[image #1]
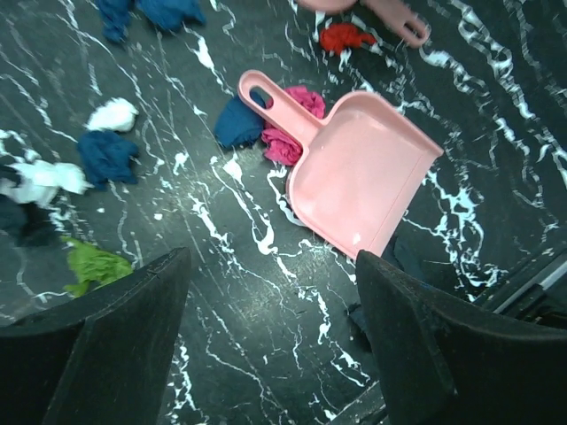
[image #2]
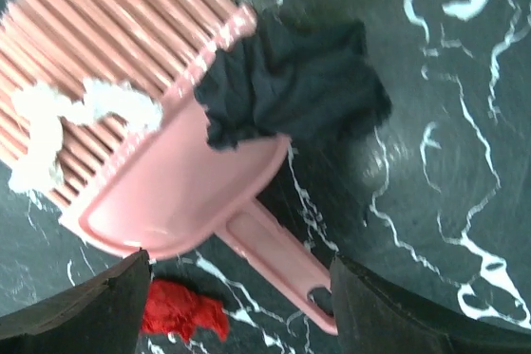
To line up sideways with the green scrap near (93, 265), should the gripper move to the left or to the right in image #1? left
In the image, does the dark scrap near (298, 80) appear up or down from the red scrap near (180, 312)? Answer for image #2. up
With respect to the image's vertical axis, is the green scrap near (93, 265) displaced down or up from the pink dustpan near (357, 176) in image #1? down
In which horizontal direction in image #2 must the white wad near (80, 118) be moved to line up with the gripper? right
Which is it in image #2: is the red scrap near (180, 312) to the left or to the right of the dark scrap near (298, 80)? left
